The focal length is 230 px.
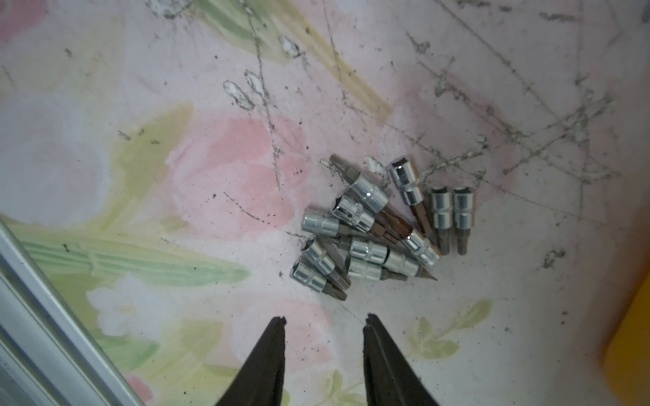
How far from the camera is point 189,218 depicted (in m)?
0.118

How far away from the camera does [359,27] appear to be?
0.097 m

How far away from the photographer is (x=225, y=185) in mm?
114

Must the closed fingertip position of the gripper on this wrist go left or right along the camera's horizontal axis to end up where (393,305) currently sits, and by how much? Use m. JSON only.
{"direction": "right", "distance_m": 0.041}

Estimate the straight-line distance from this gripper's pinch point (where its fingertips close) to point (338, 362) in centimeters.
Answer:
6.7

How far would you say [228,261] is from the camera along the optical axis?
0.408 feet

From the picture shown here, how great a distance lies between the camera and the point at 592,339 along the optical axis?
0.141 m

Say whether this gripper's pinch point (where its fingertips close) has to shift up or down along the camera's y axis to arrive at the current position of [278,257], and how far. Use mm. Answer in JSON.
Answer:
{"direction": "up", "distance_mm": 21}

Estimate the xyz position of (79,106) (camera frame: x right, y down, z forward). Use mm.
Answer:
(-111, -39, 103)

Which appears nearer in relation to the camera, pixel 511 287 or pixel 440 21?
pixel 440 21

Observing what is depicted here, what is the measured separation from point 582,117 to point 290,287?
16.5 cm

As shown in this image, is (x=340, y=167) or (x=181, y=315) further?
(x=181, y=315)

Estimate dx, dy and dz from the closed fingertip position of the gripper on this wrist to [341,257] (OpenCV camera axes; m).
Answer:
(0.010, -0.020, 0.029)

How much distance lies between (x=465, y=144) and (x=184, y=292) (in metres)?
0.166

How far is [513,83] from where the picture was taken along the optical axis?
0.103m

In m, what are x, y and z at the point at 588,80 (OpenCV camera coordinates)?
(0.122, -0.050, 0.103)

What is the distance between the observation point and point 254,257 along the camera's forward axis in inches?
4.88

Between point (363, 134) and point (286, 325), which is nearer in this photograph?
point (363, 134)

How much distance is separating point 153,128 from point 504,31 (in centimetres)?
16.2

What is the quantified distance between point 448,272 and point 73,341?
0.224m

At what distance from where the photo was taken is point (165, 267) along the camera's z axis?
0.125m

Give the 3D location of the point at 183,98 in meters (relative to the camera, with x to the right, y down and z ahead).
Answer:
(-0.063, -0.042, 0.103)

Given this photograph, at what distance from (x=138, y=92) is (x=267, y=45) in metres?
0.061

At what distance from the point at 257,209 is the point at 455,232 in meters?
0.102

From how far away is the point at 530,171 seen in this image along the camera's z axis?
0.114 metres
